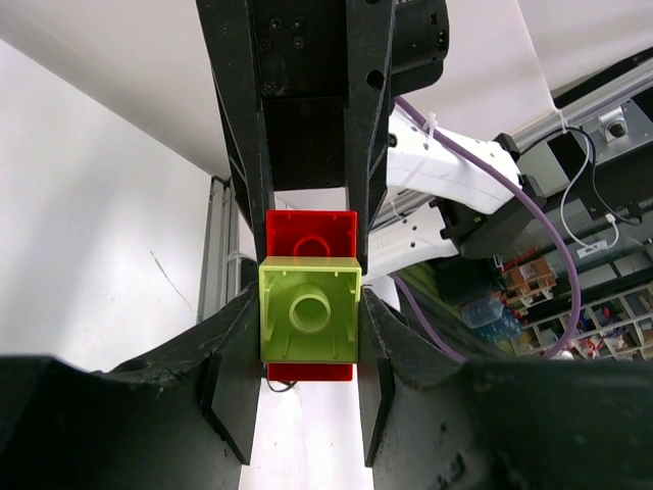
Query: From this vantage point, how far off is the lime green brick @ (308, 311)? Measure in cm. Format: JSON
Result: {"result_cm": 13.1}
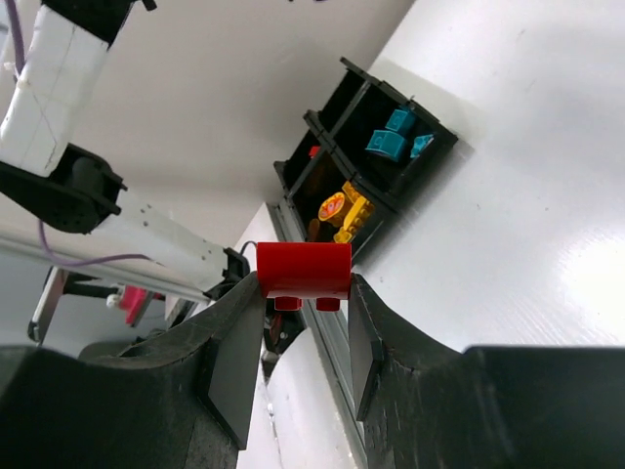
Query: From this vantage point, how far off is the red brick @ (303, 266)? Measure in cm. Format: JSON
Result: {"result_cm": 12.8}
